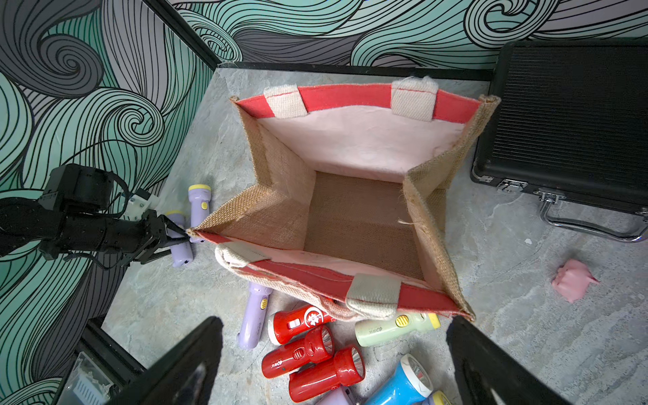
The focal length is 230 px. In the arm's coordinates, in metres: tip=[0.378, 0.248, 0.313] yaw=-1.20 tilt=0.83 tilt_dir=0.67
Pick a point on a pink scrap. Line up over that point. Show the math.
Pink scrap: pixel (572, 278)
Where the gripper would land: (361, 310)
Gap right in the image ≈ 0.234 m
Gap up in the image ≈ 0.024 m
Image right, in the arm's axes = (cos(yaw), sin(yaw)) = (cos(-1.20), sin(-1.20)) = (0.362, -0.932)
Image up, in the arm's axes = (-sin(yaw), cos(yaw)) = (0.932, 0.362)
Move = gap right × image right + gap up × image up = 0.234 × (0.362, -0.932) + 0.024 × (0.932, 0.362) = (0.107, -0.209) m
Goal = tip + move = (0.378, 0.248) + (0.107, -0.209) = (0.485, 0.039) m
Distance to move = √(0.107² + (-0.209)²) = 0.235 m
Already lined up (within 0.02 m)? 0.235 ≥ 0.02, so no
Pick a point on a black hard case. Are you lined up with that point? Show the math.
Black hard case: pixel (568, 116)
Where the gripper would land: (361, 310)
Gap right in the image ≈ 0.260 m
Gap up in the image ≈ 0.219 m
Image right, in the arm's axes = (cos(yaw), sin(yaw)) = (cos(-1.20), sin(-1.20)) = (0.362, -0.932)
Image up, in the arm's axes = (-sin(yaw), cos(yaw)) = (0.932, 0.362)
Move = gap right × image right + gap up × image up = 0.260 × (0.362, -0.932) + 0.219 × (0.932, 0.362) = (0.298, -0.163) m
Goal = tip + move = (0.378, 0.248) + (0.298, -0.163) = (0.676, 0.085) m
Distance to move = √(0.298² + (-0.163)²) = 0.340 m
Lined up (within 0.02 m)? 0.340 ≥ 0.02, so no
